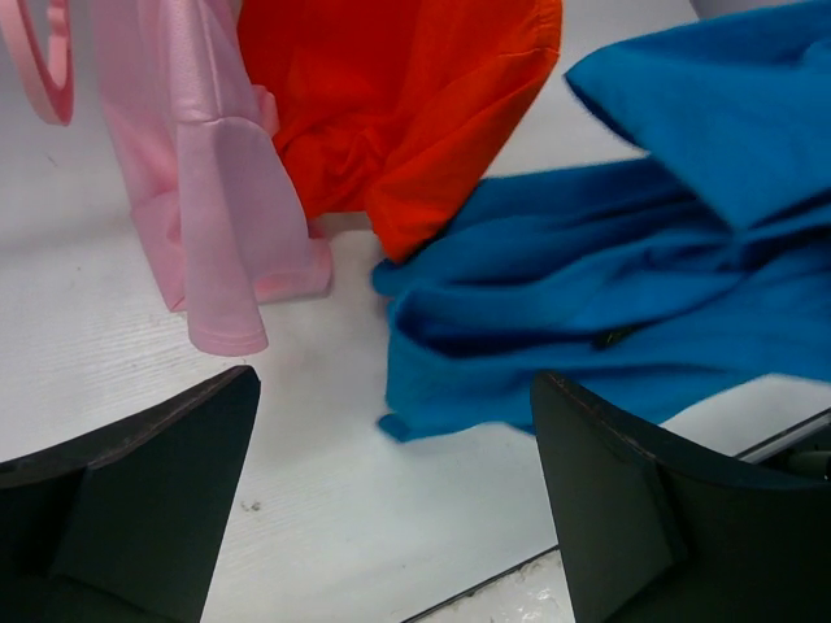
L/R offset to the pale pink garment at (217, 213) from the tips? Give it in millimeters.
Left: 80 mm.
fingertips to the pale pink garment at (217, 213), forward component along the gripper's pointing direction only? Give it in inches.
3.8 in.
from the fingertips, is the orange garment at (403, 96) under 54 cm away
Yes.
